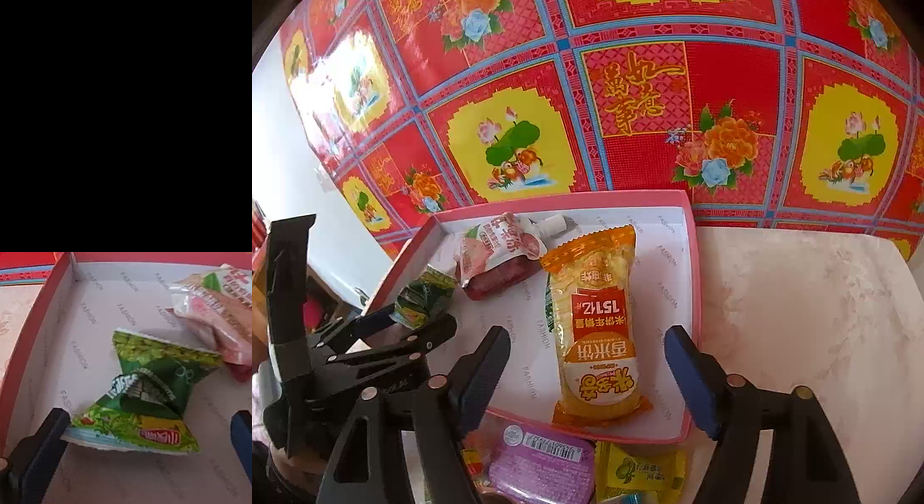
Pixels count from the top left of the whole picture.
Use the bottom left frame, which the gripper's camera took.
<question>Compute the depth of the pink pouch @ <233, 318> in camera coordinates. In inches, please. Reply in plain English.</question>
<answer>Its depth is about 4.9 inches.</answer>
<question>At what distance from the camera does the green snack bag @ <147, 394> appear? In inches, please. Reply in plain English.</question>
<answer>It's 4.1 inches away.</answer>
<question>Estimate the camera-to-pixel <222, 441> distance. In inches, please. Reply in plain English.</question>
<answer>Its depth is about 4.8 inches.</answer>
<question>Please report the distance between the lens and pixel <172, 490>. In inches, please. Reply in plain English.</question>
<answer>Close to 4.5 inches.</answer>
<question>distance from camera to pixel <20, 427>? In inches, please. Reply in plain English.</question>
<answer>It's 4.8 inches away.</answer>
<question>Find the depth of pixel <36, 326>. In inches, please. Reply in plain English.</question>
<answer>About 5.5 inches.</answer>
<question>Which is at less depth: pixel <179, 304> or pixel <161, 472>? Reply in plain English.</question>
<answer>Pixel <161, 472> is nearer.</answer>
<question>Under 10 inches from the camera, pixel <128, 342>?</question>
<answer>yes</answer>
